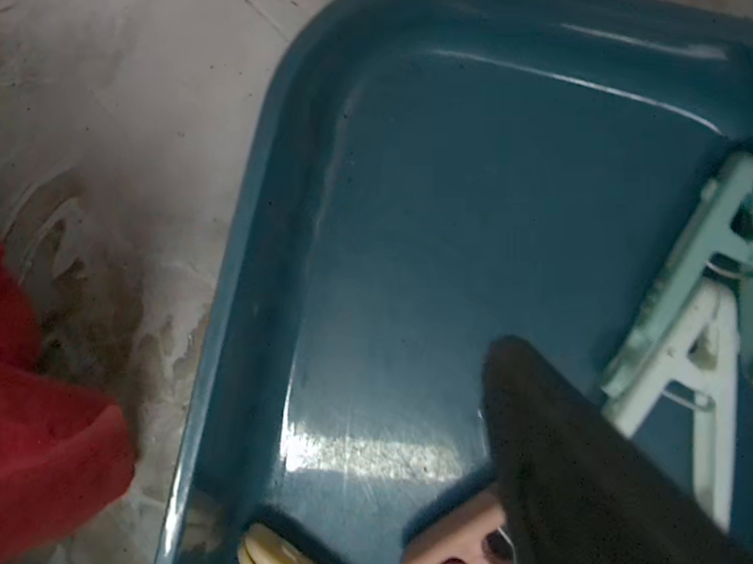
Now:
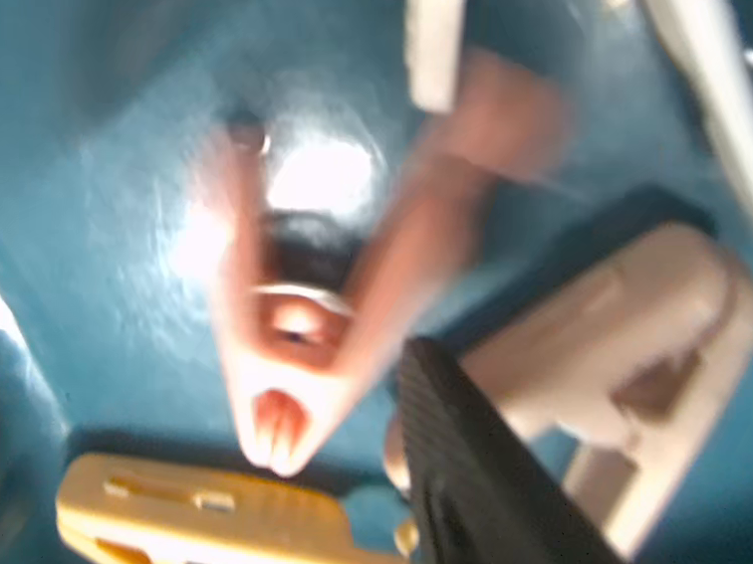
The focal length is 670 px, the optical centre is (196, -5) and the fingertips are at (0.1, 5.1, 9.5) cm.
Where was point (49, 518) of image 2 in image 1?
[233, 546]
